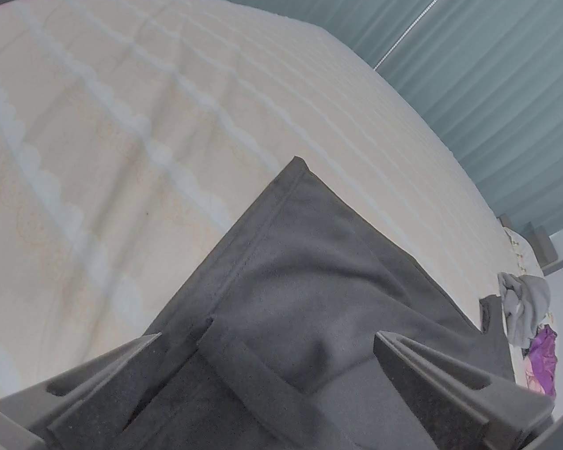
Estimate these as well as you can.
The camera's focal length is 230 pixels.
Is it point (x=170, y=143) or point (x=327, y=65) that's closer to the camera? -> Point (x=170, y=143).
Is it point (x=290, y=271) or point (x=63, y=294) that's closer to the camera? -> Point (x=63, y=294).
Is it point (x=192, y=86) or point (x=386, y=180) that's closer to the camera? -> Point (x=192, y=86).
How far is point (x=120, y=270) from me, looking through this camera? -> 102 millimetres.
Can you measure point (x=192, y=86) to point (x=290, y=271)? -> 198 millimetres.
Distance of point (x=386, y=180) relative to point (x=327, y=65)? -> 366 millimetres.
Not the pixel distance, the real one: how far is point (x=63, y=294) from point (x=170, y=143)? -> 122 millimetres.
